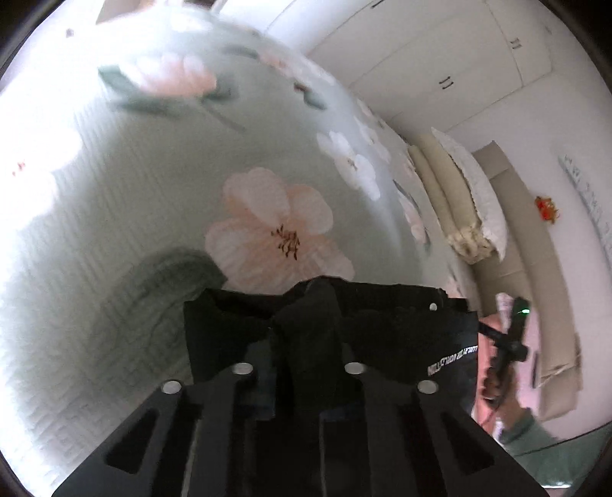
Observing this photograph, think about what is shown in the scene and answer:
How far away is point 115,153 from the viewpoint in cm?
14.8

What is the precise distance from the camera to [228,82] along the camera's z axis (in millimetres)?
300

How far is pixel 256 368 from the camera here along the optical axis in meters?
0.084

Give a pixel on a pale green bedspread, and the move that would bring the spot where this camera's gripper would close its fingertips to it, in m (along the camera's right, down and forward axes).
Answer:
(153,191), offset (-0.127, -0.096, 0.038)

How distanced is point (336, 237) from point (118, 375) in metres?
0.288

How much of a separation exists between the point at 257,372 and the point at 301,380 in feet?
0.117

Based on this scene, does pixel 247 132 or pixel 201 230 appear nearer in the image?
pixel 201 230

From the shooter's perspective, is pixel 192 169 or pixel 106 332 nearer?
pixel 106 332

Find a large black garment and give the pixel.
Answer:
[383, 325]

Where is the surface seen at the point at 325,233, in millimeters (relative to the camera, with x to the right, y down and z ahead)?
(32, -38, 305)

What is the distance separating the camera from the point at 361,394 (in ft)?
0.225

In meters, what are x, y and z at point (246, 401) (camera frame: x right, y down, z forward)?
(-0.019, 0.047, 0.068)

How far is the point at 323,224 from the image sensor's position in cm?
30.9

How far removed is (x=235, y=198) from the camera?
0.744ft

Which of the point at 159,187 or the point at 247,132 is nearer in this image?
the point at 159,187

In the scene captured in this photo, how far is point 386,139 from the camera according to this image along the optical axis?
84.0 centimetres

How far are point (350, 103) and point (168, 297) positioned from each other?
2.984 feet

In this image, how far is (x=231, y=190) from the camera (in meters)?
0.227

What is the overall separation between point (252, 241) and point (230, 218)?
31mm
